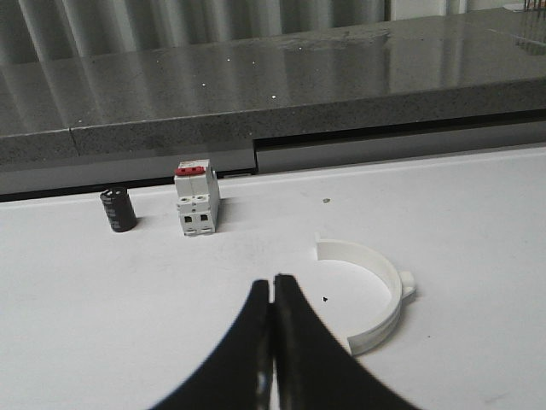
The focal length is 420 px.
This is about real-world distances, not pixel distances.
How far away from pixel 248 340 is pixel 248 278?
0.32 metres

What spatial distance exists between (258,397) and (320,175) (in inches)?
20.18

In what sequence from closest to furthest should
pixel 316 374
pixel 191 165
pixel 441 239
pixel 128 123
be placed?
1. pixel 316 374
2. pixel 441 239
3. pixel 191 165
4. pixel 128 123

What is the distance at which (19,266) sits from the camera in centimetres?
46.3

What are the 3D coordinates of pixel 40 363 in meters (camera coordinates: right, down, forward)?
(-0.183, 0.134, 0.338)

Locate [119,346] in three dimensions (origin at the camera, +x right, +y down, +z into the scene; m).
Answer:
(-0.122, 0.123, 0.345)

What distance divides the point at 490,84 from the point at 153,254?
1.448 ft

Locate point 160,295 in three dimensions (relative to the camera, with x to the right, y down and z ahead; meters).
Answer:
(-0.102, 0.094, 0.393)

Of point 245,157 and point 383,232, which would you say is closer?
point 383,232

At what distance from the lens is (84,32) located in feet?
3.24

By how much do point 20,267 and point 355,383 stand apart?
19.27 inches

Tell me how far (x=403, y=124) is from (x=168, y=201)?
328mm

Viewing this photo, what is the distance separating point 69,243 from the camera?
493 mm

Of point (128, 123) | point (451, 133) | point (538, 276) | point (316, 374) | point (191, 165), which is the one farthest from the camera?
point (451, 133)

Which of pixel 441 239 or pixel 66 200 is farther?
pixel 66 200

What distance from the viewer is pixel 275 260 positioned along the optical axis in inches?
16.53

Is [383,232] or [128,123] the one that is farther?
[128,123]

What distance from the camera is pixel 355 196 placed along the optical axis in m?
0.51

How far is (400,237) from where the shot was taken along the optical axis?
16.88 inches

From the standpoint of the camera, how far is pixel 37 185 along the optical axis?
0.60 meters

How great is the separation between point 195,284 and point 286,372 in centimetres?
33.6

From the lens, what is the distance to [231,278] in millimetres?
404

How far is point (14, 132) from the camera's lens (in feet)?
1.78
